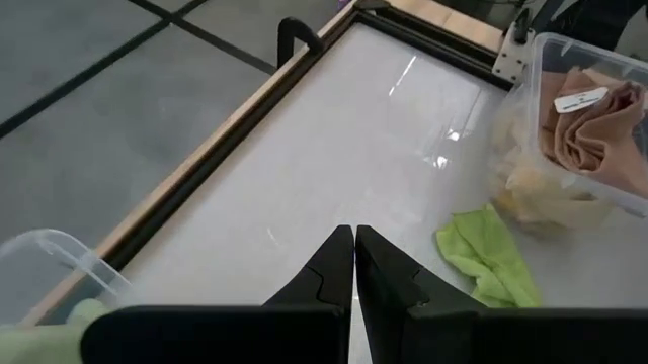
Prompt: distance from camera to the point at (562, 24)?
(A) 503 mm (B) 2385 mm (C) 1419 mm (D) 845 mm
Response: A

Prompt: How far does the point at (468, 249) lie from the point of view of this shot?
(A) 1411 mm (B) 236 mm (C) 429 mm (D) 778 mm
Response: C

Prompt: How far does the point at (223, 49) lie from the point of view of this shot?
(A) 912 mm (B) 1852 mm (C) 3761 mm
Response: B

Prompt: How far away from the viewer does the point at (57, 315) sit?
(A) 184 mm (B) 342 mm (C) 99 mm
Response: B

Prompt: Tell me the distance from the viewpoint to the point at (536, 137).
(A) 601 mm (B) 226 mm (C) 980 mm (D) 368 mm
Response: D

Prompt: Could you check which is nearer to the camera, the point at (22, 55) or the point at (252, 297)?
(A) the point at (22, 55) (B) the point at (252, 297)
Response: B

